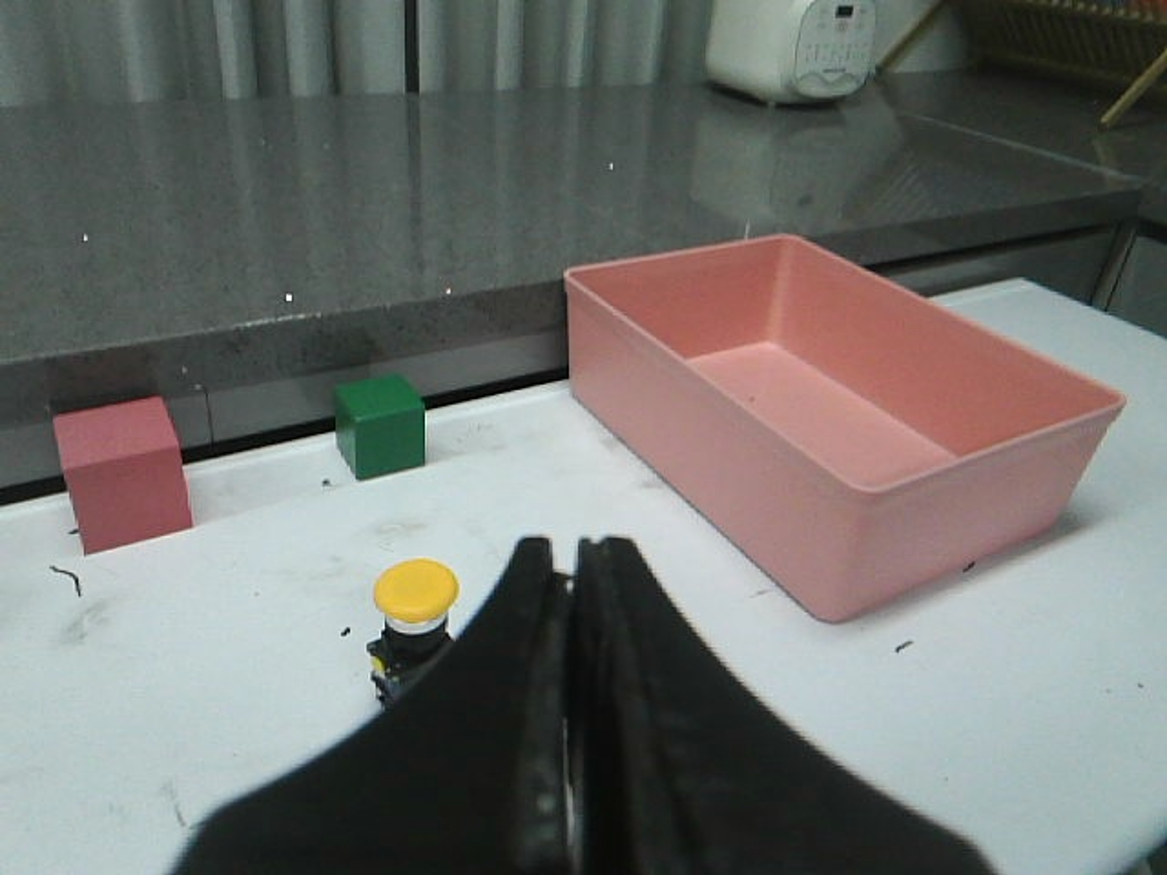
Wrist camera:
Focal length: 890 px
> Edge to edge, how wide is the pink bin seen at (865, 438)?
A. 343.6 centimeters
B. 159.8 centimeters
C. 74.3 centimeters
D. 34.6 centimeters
D.
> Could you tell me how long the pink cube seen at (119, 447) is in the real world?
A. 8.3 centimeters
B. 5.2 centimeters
A.
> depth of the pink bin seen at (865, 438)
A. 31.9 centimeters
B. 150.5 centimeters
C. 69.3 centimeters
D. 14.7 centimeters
C.
